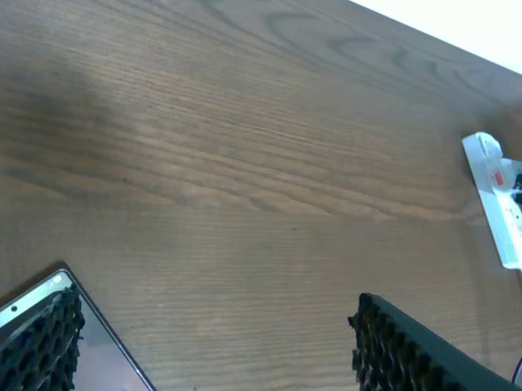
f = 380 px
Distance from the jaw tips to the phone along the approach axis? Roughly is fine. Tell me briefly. Roughly 11 cm ahead of the tips.
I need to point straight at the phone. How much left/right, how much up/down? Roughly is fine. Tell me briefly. Shift it 8 cm left and 16 cm down.
